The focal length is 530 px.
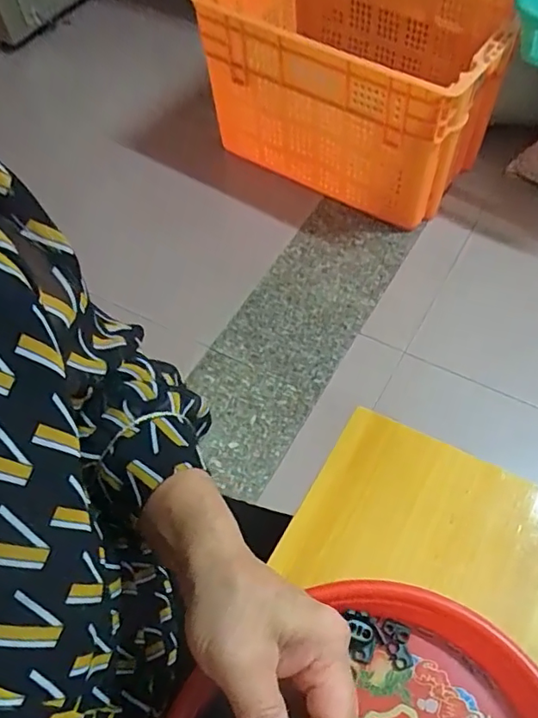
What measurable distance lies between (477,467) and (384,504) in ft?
0.242

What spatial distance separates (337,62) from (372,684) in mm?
1071

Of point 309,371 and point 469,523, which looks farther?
point 309,371

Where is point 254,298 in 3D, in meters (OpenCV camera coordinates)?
(-0.024, -0.114, 1.196)

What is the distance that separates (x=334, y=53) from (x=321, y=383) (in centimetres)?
58.6

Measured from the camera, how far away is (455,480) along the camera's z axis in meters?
0.367

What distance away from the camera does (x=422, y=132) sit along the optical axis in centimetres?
107.5

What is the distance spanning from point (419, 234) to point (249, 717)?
1.214 meters

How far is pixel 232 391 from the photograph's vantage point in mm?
1048

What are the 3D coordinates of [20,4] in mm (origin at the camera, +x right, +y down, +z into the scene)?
(-636, -893, 1700)

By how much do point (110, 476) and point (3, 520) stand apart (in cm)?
11.5

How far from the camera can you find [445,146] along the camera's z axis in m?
1.098

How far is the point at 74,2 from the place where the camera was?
1.822m

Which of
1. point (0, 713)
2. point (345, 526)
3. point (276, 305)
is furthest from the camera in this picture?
point (276, 305)

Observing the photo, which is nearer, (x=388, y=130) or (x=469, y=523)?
(x=469, y=523)

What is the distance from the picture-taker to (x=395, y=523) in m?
0.362

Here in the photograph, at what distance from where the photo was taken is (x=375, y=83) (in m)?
1.073

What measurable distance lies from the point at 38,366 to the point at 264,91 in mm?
1167

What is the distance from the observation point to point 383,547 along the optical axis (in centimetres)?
35.4

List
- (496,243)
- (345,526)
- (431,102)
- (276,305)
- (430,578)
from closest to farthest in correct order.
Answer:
(430,578) < (345,526) < (431,102) < (276,305) < (496,243)

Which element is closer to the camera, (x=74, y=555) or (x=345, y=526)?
(x=74, y=555)

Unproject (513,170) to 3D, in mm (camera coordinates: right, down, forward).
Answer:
(664, -486, 1504)

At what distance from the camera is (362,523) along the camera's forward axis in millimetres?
365
